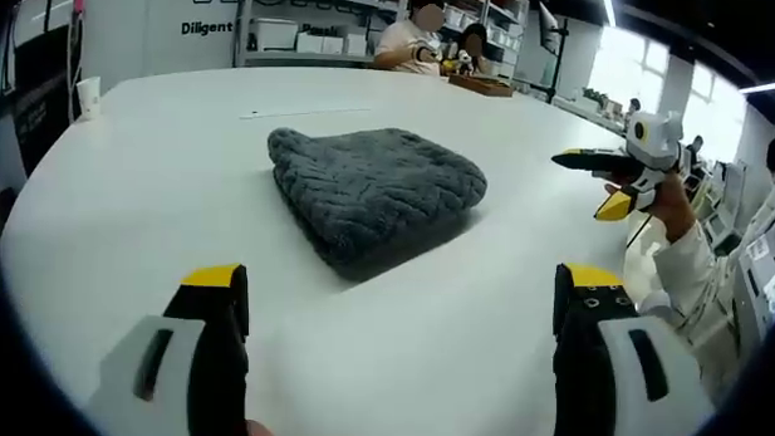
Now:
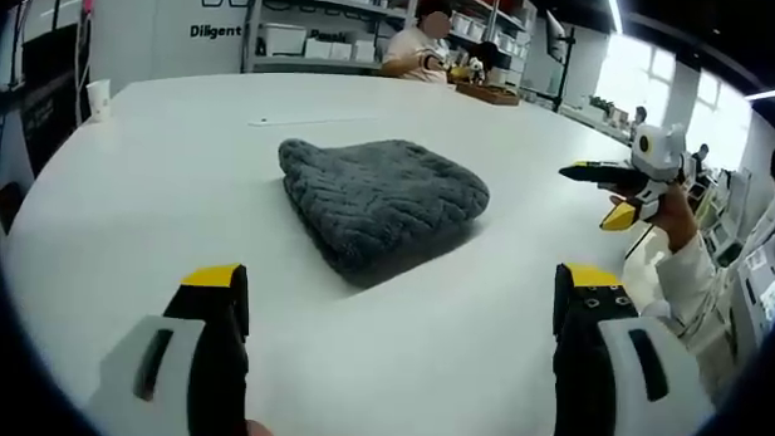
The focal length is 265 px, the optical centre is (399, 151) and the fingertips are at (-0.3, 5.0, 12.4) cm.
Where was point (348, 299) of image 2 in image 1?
[343, 293]
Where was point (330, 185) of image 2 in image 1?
[322, 174]
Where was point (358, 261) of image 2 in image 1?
[350, 253]
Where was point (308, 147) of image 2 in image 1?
[298, 136]
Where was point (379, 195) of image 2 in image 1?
[373, 183]
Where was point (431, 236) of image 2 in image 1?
[427, 225]
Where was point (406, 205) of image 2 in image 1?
[400, 193]
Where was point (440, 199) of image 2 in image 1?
[436, 186]
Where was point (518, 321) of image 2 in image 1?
[515, 316]
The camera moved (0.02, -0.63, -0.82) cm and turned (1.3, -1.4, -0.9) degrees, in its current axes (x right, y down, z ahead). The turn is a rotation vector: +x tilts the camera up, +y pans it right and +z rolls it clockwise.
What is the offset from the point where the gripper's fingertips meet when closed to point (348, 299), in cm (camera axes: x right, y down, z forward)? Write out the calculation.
Match in image 1: (343, 293)
Lens distortion: too large to triangulate
Estimated depth: about 17.4 cm
Right of the camera: about -3.8 cm
Down from the camera: about 11.1 cm
From the fingertips = (right, down, depth) - fingertips = (-3.8, 11.1, 17.4) - (-0.3, 5.0, 12.4) = (-3.5, 6.1, 5.0) cm
Would closing now pinch that exact spot? no
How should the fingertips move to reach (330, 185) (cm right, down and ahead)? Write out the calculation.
Match in image 1: (322, 174)
Lens distortion: small
Corrected for the turn = (322, 174) rotated by (-1.3, 1.4, 0.9) degrees = (328, 179)
Disparity in y = 179 - 185 = -6 px, too small to triangulate
Estimated depth: about 24.2 cm
Right of the camera: about -6.5 cm
Down from the camera: about 3.1 cm
From the fingertips = (right, down, depth) - fingertips = (-6.5, 3.1, 24.2) - (-0.3, 5.0, 12.4) = (-6.2, -1.9, 11.8) cm
Would closing now pinch that exact spot? no
